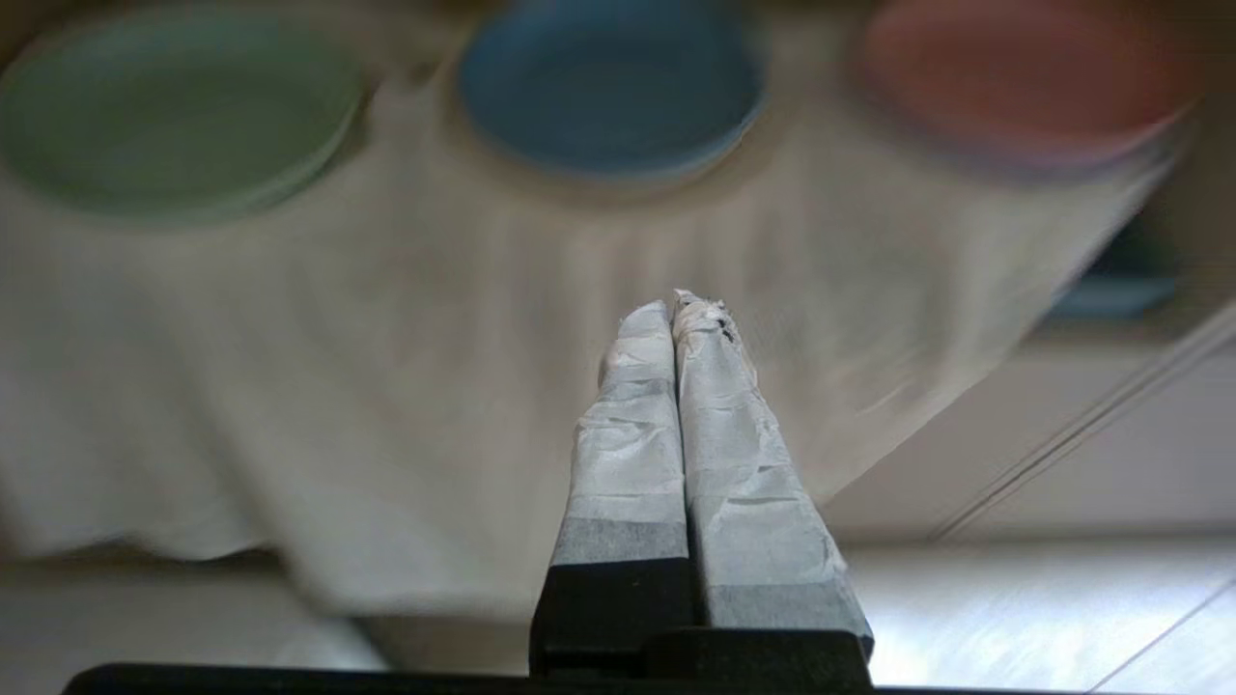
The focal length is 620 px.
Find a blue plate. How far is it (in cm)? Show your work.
Position in the image: (613, 88)
Edges: (458, 89), (762, 89)
Size in pixels = 762 - 458 = 304 px
Actual size ≈ 18.8 cm
Depth = focal length * actual size / size in pixels = 620 * 18.8 / 304 = 38.3 cm
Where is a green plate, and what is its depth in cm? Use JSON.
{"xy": [179, 110], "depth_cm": 39.8}
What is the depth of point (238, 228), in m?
0.351
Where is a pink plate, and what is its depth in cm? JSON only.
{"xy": [1024, 88], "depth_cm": 43.0}
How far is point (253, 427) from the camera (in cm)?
39.9
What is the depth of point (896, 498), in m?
0.675
